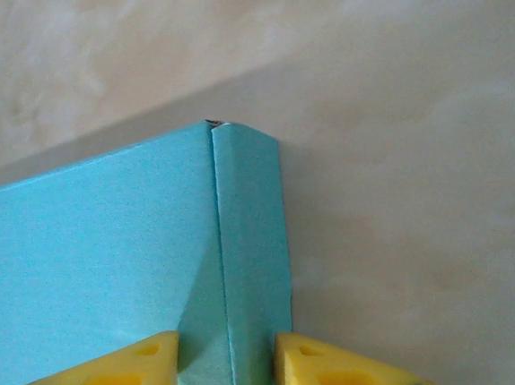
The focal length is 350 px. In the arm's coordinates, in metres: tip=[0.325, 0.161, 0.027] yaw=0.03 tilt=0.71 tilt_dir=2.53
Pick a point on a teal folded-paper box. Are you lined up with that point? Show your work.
Teal folded-paper box: pixel (111, 250)
Spot straight below the gripper: (230, 351)
Error right in the picture ~ -0.035 m
Error up in the picture ~ 0.026 m
Picture right, in the arm's axes = (cos(yaw), sin(yaw)) = (cos(0.03), sin(0.03)) = (1.000, 0.030)
Picture up, in the arm's axes = (-sin(yaw), cos(yaw)) = (-0.030, 1.000)
Move = error right * picture right + error up * picture up = -0.035 * (1.000, 0.030) + 0.026 * (-0.030, 1.000) = (-0.036, 0.025) m
Target = tip + move = (0.325, 0.161) + (-0.036, 0.025) = (0.289, 0.186) m
Distance to move = sqrt((-0.036)**2 + 0.025**2) = 0.044 m
Lined up (within 0.02 m)? 0.044 >= 0.02, so no
